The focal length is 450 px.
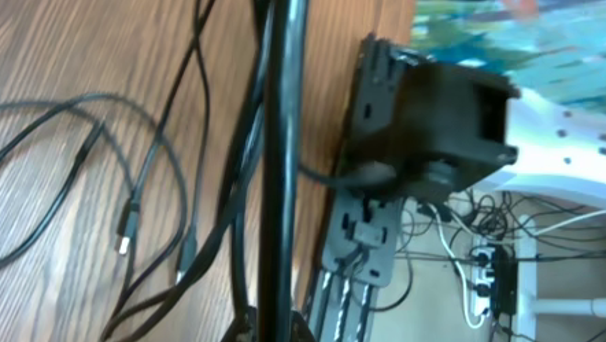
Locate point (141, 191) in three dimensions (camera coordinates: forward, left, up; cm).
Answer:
(35.2, 13.1, -1.7)

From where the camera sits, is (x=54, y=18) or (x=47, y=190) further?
(x=54, y=18)

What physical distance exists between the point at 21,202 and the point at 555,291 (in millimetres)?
1804

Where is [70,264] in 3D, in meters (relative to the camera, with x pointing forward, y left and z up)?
(0.318, 0.172, -0.069)

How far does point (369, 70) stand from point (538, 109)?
18.5 cm

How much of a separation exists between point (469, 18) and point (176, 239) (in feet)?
2.866

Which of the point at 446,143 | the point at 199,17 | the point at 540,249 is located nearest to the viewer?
the point at 446,143

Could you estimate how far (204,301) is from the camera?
1.156 feet

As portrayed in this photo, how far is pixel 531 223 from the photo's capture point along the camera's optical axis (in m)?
1.592

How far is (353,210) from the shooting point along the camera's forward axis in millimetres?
396

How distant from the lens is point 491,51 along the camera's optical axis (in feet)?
3.497

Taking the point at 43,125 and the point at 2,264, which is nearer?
the point at 2,264

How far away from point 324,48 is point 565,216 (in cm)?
147.0

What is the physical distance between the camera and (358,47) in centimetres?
48.3

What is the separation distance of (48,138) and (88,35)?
96 millimetres

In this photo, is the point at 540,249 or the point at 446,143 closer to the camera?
the point at 446,143

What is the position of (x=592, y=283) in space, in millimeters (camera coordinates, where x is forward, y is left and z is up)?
(1761, -1110, -432)

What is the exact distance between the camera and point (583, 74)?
3.578ft

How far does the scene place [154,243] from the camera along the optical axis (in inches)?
13.64

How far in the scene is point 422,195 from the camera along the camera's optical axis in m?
0.311

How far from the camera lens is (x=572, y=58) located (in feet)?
3.426

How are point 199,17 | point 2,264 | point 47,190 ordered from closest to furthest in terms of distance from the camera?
point 2,264 → point 47,190 → point 199,17

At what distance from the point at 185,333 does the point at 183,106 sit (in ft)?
0.616
